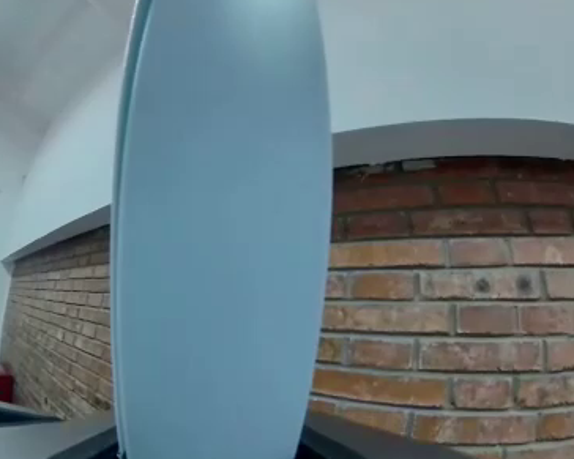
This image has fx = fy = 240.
What's the length of the vector from pixel 100,388 to pixel 57,114 in feet? -> 8.4 feet
What's the length of the vector from pixel 19,188 to pixel 396,332 in feet? -> 9.6 feet
What's the length of the vector from pixel 59,136 to pixel 260,418 in feet? -> 7.0 feet
Compute the depth of pixel 57,114 in camera coordinates. Measure in feet. -> 5.2 feet
Need the closer of pixel 396,332 and pixel 100,388 to the camera. -> Pixel 396,332
